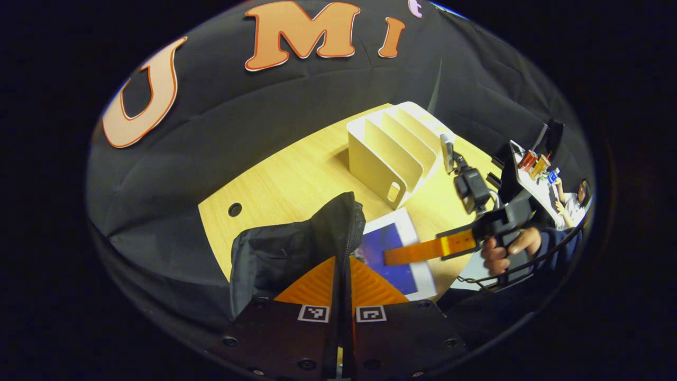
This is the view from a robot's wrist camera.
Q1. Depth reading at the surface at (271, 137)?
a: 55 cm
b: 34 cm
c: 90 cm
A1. a

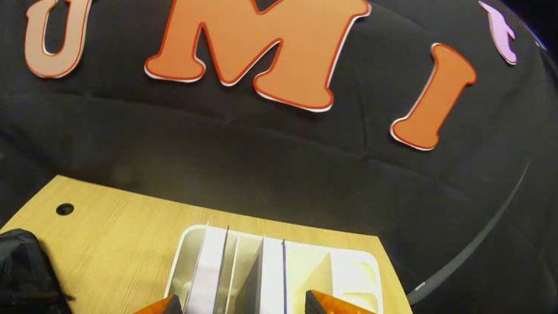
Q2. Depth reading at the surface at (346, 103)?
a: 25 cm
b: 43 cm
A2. b

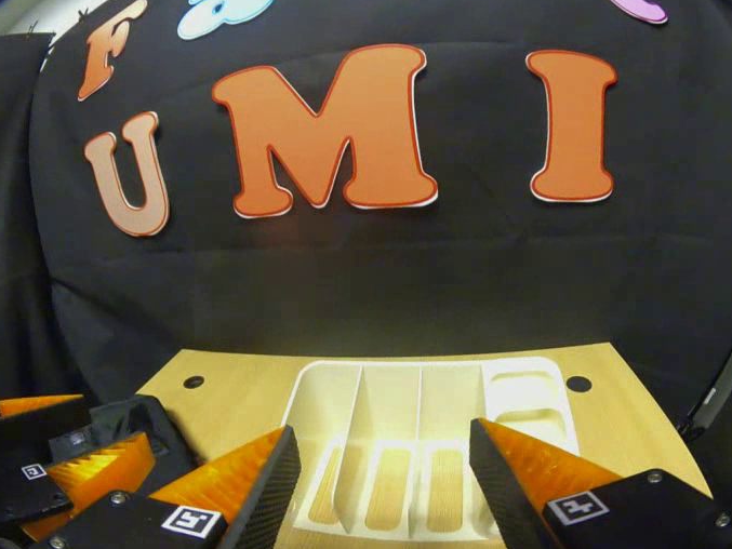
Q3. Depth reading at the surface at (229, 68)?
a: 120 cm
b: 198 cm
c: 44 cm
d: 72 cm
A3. c

